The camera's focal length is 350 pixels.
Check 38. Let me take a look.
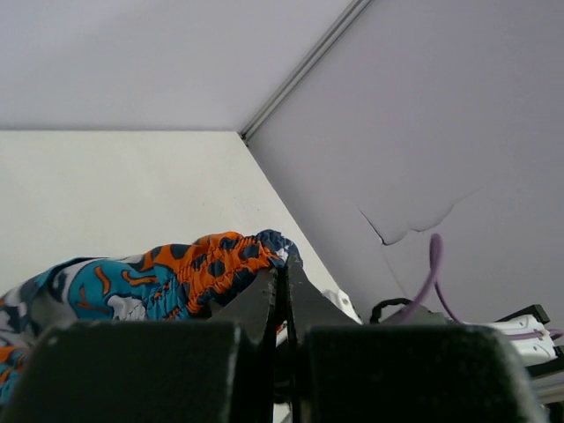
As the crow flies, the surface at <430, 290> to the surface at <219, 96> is 74.9 cm.
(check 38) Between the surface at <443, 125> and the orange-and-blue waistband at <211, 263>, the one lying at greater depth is the surface at <443, 125>.
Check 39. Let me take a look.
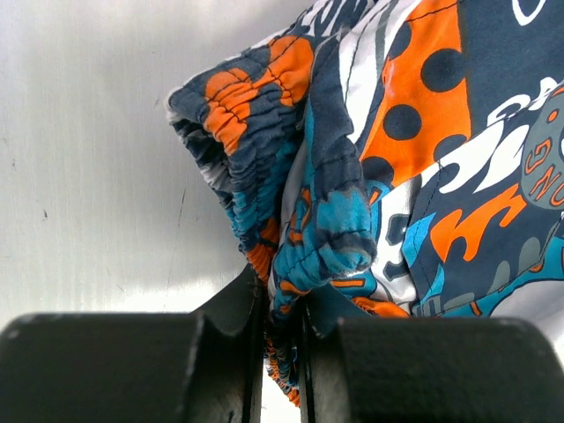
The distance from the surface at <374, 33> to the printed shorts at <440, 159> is 6.7 cm.
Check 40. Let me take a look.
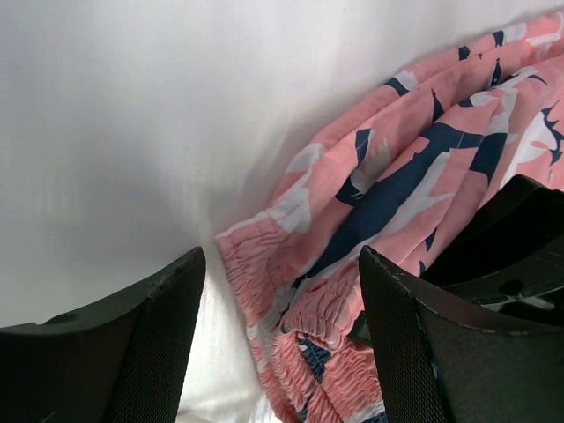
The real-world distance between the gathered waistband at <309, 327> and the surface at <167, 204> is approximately 8.0 cm.
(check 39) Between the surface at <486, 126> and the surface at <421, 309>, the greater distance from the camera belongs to the surface at <421, 309>.
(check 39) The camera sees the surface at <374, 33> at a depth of 10.2 cm.
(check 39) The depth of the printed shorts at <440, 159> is 14.8 cm.
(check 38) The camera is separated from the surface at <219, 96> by 89.3 cm.
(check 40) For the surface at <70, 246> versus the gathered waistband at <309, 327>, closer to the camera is the surface at <70, 246>.
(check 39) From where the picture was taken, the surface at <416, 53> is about 12.5 cm away.
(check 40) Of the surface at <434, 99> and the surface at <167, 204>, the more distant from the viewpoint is the surface at <434, 99>.
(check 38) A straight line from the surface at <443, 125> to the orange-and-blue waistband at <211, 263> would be 82.5 cm long.
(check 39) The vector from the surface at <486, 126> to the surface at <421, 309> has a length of 9.6 cm.
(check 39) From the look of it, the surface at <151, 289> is 14.6 cm from the camera.
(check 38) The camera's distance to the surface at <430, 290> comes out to 90.8 cm.
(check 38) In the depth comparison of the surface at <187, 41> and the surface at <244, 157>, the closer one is the surface at <187, 41>.
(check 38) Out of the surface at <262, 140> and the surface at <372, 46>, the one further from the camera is the surface at <262, 140>.
